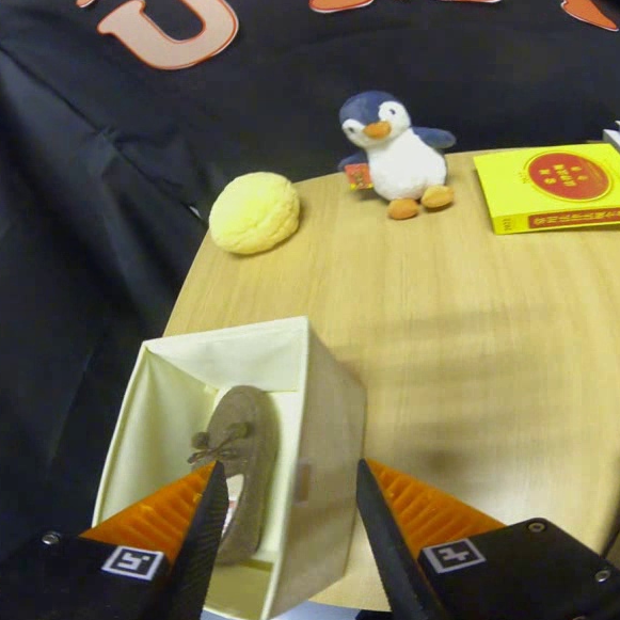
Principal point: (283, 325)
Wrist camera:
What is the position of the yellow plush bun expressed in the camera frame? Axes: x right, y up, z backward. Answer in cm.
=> (-5.1, 19.6, -53.6)
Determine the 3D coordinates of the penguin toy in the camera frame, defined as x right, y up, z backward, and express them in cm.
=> (16.8, 28.7, -43.7)
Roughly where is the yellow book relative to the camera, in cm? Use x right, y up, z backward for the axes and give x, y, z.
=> (37.7, 22.1, -33.9)
